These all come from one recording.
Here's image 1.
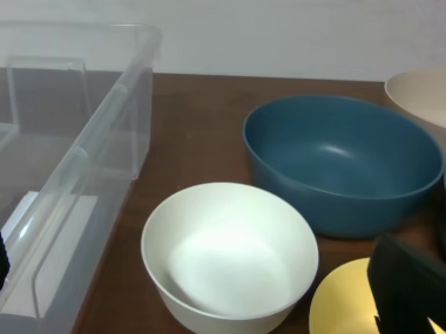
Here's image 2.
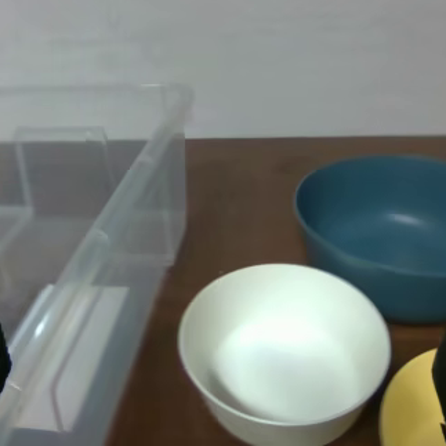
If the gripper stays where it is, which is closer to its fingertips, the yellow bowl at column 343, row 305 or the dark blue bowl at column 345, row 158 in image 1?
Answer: yellow bowl
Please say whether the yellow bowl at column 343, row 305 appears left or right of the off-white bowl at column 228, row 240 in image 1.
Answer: right
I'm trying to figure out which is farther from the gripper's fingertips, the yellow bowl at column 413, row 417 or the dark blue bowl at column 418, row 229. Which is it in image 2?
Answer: dark blue bowl
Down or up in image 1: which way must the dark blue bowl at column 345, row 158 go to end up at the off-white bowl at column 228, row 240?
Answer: down
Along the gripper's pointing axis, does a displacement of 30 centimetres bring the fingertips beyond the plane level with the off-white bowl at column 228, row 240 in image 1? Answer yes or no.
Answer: Yes
